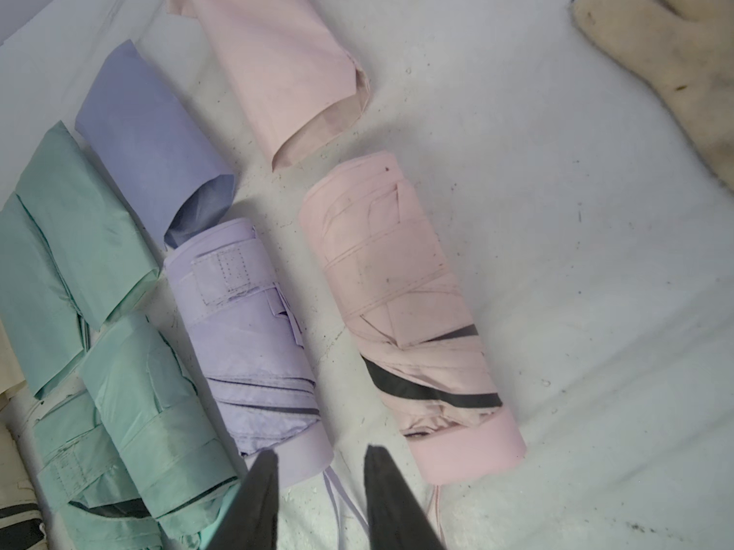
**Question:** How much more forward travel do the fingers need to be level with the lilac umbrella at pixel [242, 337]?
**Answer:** 4 inches

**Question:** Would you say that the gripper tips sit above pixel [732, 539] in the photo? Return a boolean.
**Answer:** True

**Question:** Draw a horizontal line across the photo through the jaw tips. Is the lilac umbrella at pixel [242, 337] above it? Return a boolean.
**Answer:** True

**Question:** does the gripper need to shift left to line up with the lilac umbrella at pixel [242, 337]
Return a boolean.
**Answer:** True

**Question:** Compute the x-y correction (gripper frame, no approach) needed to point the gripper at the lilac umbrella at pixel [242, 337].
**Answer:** 2 inches left, 1 inch down

